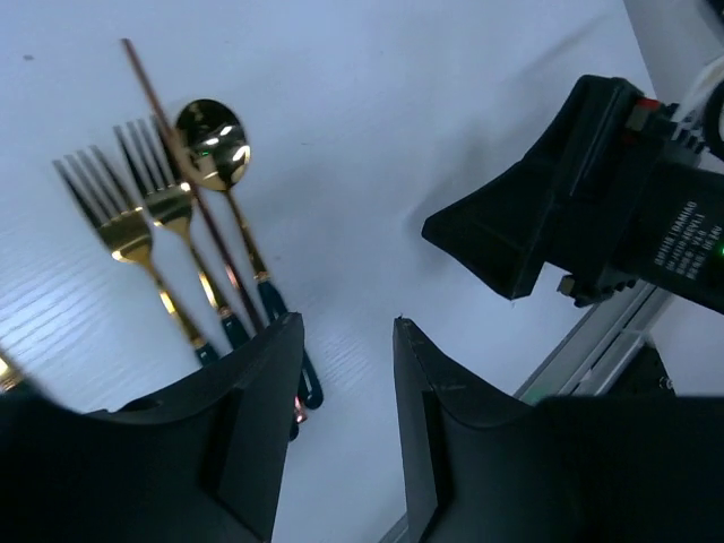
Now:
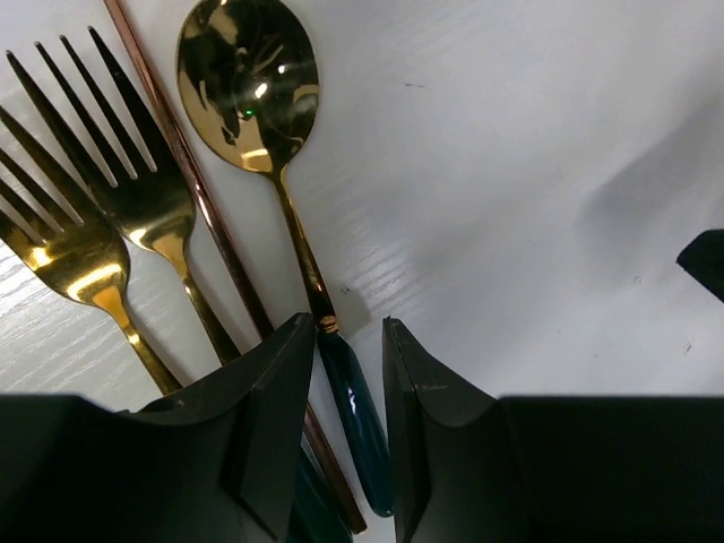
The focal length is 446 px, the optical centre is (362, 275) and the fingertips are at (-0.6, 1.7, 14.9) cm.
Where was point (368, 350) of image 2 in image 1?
[288, 293]
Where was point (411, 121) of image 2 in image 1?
[304, 162]
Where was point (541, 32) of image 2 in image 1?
[376, 114]
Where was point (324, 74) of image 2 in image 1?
[249, 137]
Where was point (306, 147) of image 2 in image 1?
[244, 177]
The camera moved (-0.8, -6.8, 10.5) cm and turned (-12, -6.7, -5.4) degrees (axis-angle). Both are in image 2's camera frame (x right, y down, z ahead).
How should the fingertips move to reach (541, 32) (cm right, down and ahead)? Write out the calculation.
Same point in image 1: (376, 114)
Lens distortion: small
Without the rotation = (376, 114) rotated by (12, 6.7, 5.4) degrees = (455, 0)
Shift in x = 455 - 541 = -86 px
Pixels from centre = 455 - 362 = 93 px
Depth = (focal length * move right - pixels from centre * move ahead) / shift = (446 * (-0.8) - 93 * 10.5) / (-86) = (-356.8 - 976.5) / (-86) = -1333.3 / (-86) = 15.5 cm
Right of the camera ~ 6.3 cm
Down from the camera ~ -8.6 cm
From the fingertips = (right, down, depth) - fingertips = (6.3, -8.6, 15.5) - (-0.6, 1.7, 14.9) = (6.9, -10.3, 0.6) cm
Is that point where the fingertips would close? no
